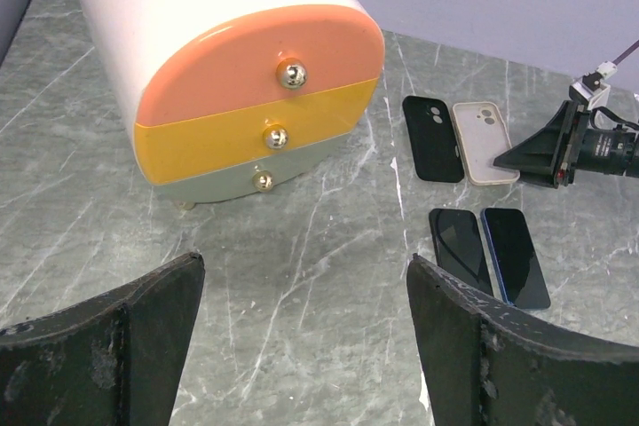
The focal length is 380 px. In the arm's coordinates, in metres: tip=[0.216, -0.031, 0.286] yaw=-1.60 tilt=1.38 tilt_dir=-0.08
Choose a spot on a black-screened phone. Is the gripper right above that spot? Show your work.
Black-screened phone: at (455, 234)
Spot straight below the gripper: (236, 356)
Offset right in the picture ≈ 0.271 m
Offset up in the picture ≈ 0.166 m
Picture right, in the arm's axes = (cos(yaw), sin(yaw)) = (cos(-1.60), sin(-1.60)) = (-0.029, -1.000)
Picture up, in the arm's axes = (-sin(yaw), cos(yaw)) = (1.000, -0.029)
Move = offset right · picture right + offset up · picture up = 0.271 · (-0.029, -1.000) + 0.166 · (1.000, -0.029) = (0.158, -0.276) m
New position = tip + move = (0.216, -0.031) + (0.158, -0.276) = (0.374, -0.307) m
Distance to move = √(0.158² + (-0.276)²) = 0.318 m
Lined up (within 0.02 m)? 0.318 ≥ 0.02, so no
